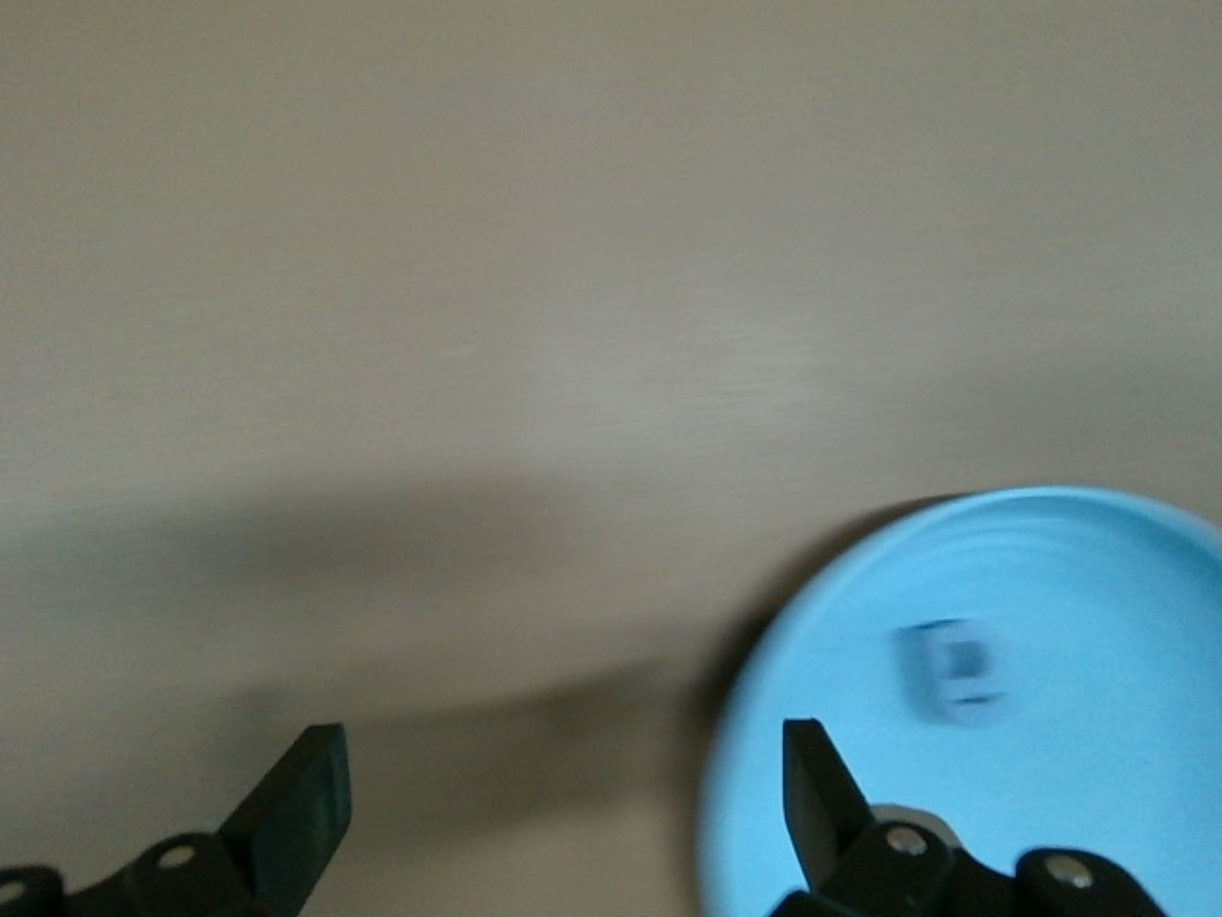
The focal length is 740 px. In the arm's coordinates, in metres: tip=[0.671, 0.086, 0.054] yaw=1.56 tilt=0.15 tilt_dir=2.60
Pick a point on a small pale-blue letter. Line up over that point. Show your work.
Small pale-blue letter: pixel (951, 675)
Going straight down, the gripper lands at: (562, 663)
Error right in the picture ≈ 0.119 m
Error up in the picture ≈ -0.007 m
Picture right, in the arm's axes = (cos(yaw), sin(yaw)) = (cos(1.56), sin(1.56)) = (0.011, 1.000)
Picture up, in the arm's axes = (-sin(yaw), cos(yaw)) = (-1.000, 0.011)
Move = error right × picture right + error up × picture up = 0.119 × (0.011, 1.000) + (-0.007) × (-1.000, 0.011) = (0.008, 0.119) m
Target = tip + move = (0.671, 0.086) + (0.008, 0.119) = (0.679, 0.205) m
Distance to move = √(0.008² + 0.119²) = 0.119 m
Lined up already (within 0.02 m)? 0.119 ≥ 0.02, so no
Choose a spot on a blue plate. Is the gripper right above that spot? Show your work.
Blue plate: pixel (1068, 652)
Going straight down, the gripper lands at: (562, 663)
Error right in the picture ≈ 0.160 m
Error up in the picture ≈ -0.002 m
Picture right, in the arm's axes = (cos(yaw), sin(yaw)) = (cos(1.56), sin(1.56)) = (0.011, 1.000)
Picture up, in the arm's axes = (-sin(yaw), cos(yaw)) = (-1.000, 0.011)
Move = error right × picture right + error up × picture up = 0.160 × (0.011, 1.000) + (-0.002) × (-1.000, 0.011) = (0.004, 0.160) m
Target = tip + move = (0.671, 0.086) + (0.004, 0.160) = (0.675, 0.246) m
Distance to move = √(0.004² + 0.160²) = 0.160 m
Lined up (within 0.02 m)? 0.160 ≥ 0.02, so no
